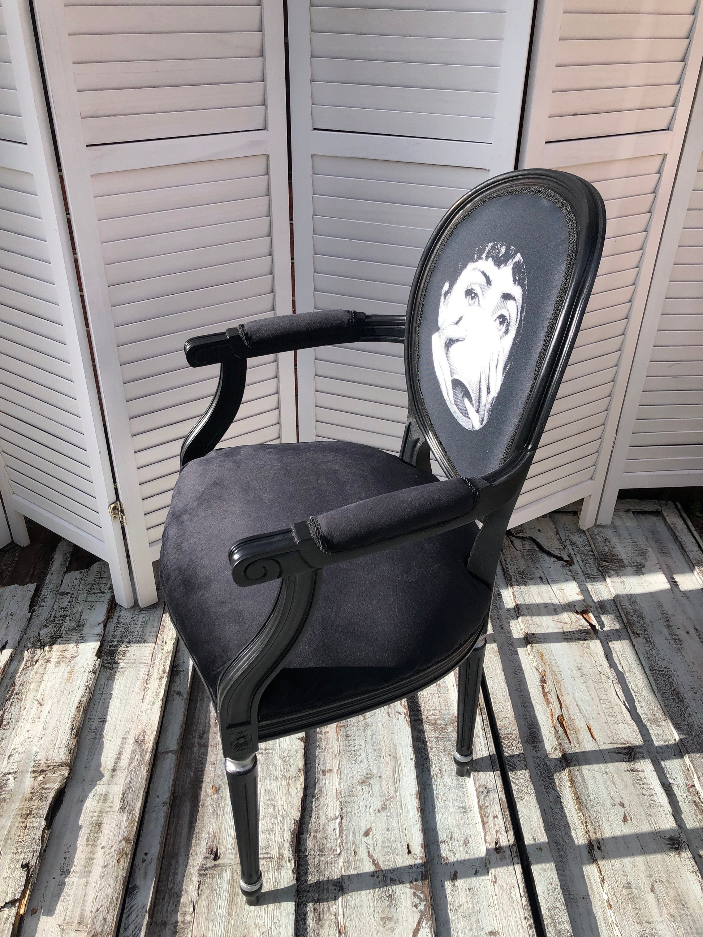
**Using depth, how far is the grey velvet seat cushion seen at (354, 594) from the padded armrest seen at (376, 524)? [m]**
0.2 metres

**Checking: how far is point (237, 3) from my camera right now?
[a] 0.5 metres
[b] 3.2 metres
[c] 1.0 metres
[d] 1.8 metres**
d

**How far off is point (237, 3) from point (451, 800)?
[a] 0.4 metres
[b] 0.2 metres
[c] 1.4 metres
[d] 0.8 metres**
c

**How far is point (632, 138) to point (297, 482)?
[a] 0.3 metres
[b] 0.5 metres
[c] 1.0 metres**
c

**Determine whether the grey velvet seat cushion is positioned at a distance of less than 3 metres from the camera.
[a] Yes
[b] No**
a

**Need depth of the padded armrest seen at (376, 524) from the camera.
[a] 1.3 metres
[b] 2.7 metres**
a

